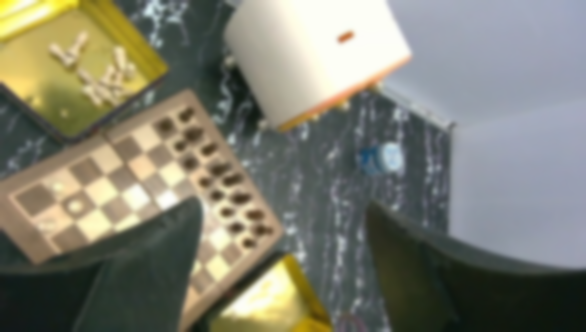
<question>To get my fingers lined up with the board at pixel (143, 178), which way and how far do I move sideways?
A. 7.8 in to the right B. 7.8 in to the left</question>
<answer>B</answer>
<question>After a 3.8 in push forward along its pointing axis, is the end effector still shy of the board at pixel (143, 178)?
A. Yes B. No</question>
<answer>A</answer>
